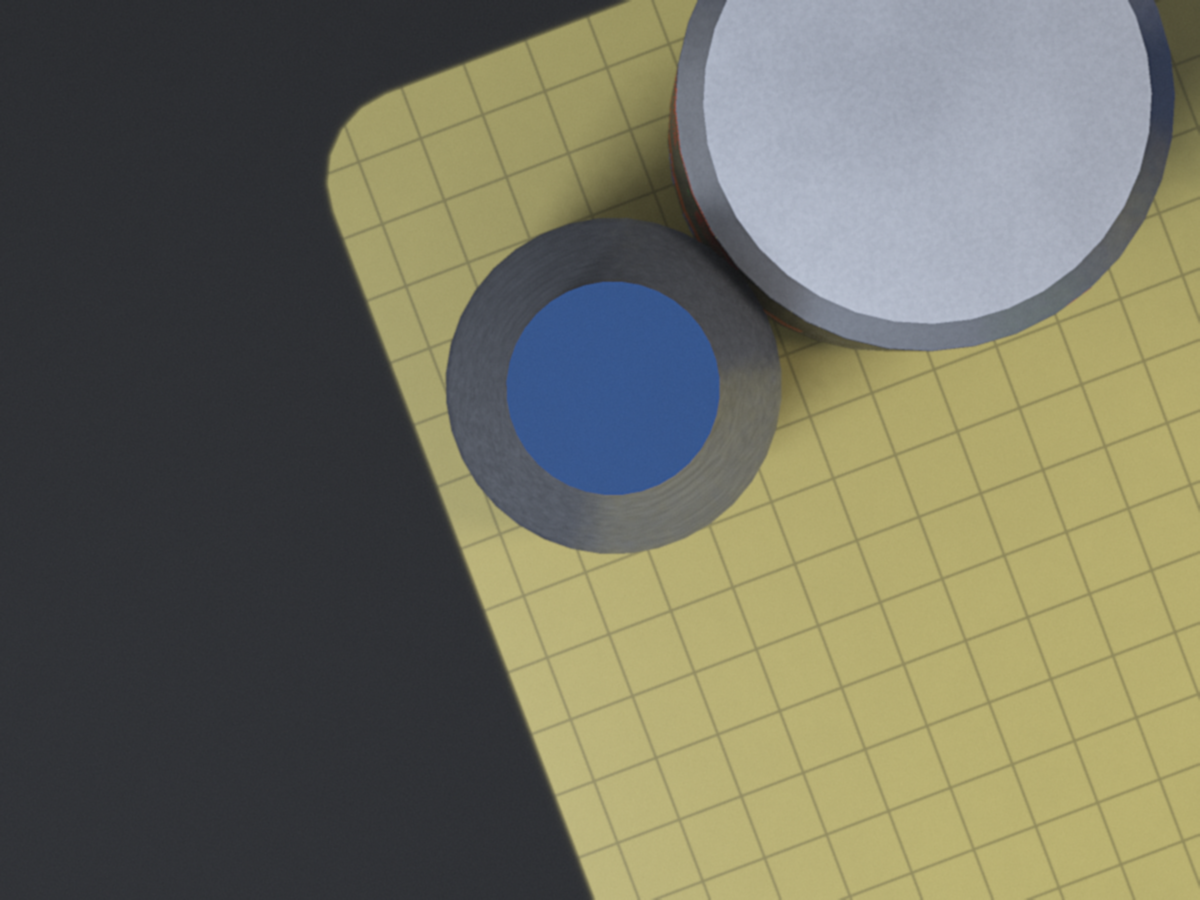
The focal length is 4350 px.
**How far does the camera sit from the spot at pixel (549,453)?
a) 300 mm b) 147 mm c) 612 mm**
c

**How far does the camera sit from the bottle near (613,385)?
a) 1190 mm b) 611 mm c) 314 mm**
b

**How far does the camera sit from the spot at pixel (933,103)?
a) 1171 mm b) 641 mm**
b

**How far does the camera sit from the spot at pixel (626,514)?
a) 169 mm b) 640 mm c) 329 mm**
b

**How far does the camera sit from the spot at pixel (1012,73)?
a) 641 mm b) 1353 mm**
a

